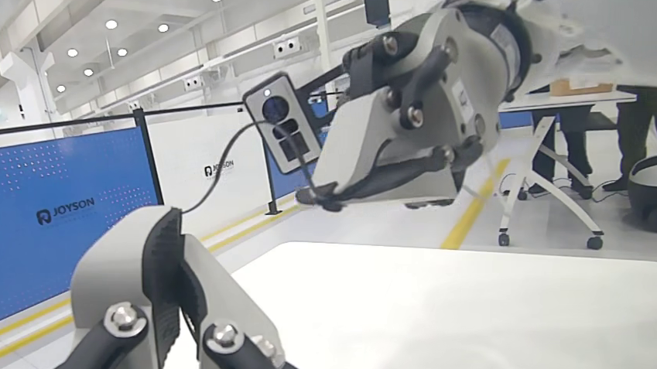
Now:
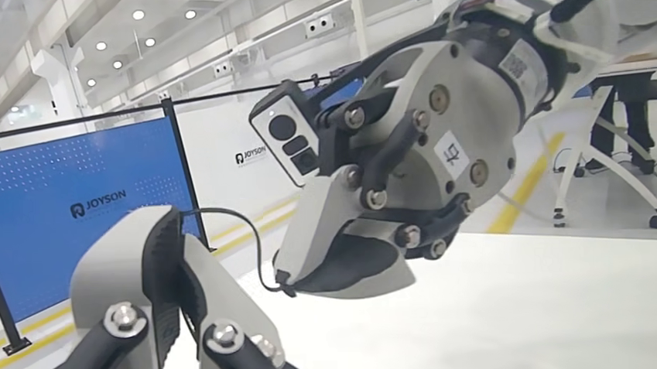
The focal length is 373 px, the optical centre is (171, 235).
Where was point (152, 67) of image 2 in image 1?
[124, 77]
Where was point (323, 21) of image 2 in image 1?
[291, 43]
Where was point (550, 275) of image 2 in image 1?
[498, 285]
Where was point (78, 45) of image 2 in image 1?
[49, 50]
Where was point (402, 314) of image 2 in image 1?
[364, 320]
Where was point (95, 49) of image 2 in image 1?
[66, 56]
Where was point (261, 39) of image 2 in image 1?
[231, 56]
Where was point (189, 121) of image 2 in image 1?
[160, 132]
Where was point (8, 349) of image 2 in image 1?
out of view
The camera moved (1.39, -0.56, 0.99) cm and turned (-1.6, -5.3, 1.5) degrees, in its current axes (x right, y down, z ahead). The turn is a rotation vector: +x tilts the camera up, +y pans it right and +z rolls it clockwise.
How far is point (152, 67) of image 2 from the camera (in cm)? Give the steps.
Match in image 1: (124, 77)
Lens distortion: small
Corrected for the turn = (124, 77) rotated by (1.6, 5.3, -1.5) degrees = (154, 67)
Shift in x = 154 - 152 = 2 px, too small to triangulate
Depth: about 610.2 cm
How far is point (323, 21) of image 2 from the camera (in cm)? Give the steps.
Match in image 1: (291, 43)
Lens distortion: small
Corrected for the turn = (291, 43) rotated by (1.6, 5.3, -1.5) degrees = (327, 19)
Shift in x = 327 - 323 = 4 px, too small to triangulate
Depth: about 498.8 cm
